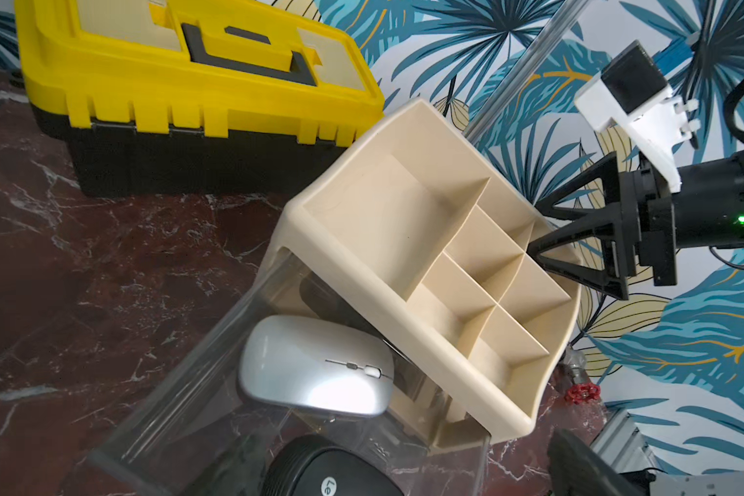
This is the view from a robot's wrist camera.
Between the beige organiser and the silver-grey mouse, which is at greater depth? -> beige organiser
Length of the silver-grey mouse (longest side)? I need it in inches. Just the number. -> 4.2
